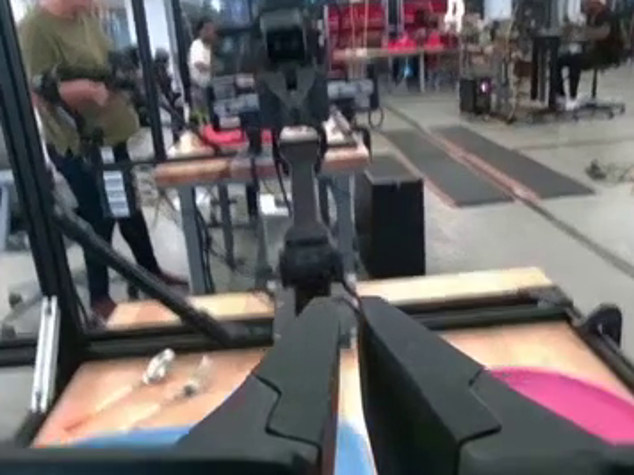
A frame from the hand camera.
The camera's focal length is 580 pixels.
The depth of pixel (540, 378) is 0.71 m.
The camera is separated from pixel (608, 6) by 4.65 m.
In this image, the depth of pixel (490, 148) is roughly 4.95 m.
Subtracting the depth of pixel (196, 242) from that of pixel (476, 242) gives 0.81 m.
The distance of pixel (476, 242) from pixel (613, 258) is about 0.68 m.
distance from pixel (531, 251) to pixel (608, 6) is roughly 2.85 m
From where the picture was taken, pixel (613, 258) is about 2.87 m away.
